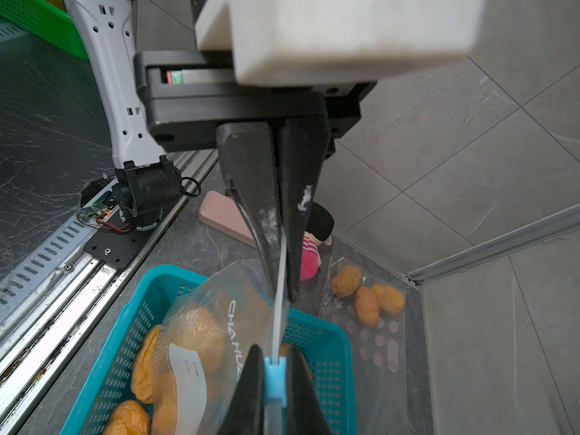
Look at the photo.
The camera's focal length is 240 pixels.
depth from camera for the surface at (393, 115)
~52.6 cm

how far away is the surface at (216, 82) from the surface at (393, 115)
~52.2 cm

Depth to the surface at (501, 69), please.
~43.5 cm

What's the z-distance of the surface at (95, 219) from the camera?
~40.0 cm

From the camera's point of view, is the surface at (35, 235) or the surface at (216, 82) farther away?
the surface at (35, 235)

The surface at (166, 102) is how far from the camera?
~8.6 cm

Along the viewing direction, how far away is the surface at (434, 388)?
~61.9 cm

